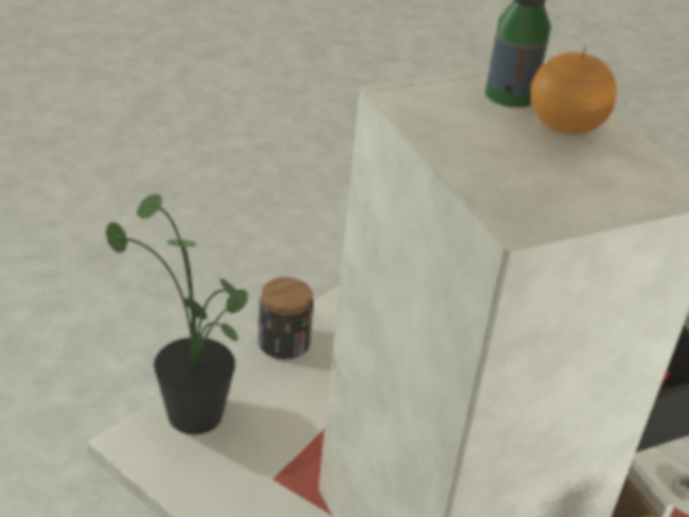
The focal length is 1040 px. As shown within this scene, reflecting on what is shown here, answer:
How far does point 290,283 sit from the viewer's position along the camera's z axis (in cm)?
155.7

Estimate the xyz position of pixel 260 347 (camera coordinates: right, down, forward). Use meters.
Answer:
(-0.127, 0.135, 1.578)

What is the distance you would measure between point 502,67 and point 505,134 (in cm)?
7.0

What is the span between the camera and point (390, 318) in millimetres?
1059

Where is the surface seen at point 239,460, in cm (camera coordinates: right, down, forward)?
(-14.2, 27.3, 140.9)

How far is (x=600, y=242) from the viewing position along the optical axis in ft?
2.848

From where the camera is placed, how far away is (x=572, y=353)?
0.946 metres

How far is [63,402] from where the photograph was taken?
7.858 ft

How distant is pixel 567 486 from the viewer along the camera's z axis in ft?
3.564

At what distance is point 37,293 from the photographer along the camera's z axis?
8.830ft

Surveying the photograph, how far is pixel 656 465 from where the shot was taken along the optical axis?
1.464 meters

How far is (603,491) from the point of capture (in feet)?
3.697

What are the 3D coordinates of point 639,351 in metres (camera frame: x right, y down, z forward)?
(0.281, 0.089, 0.991)
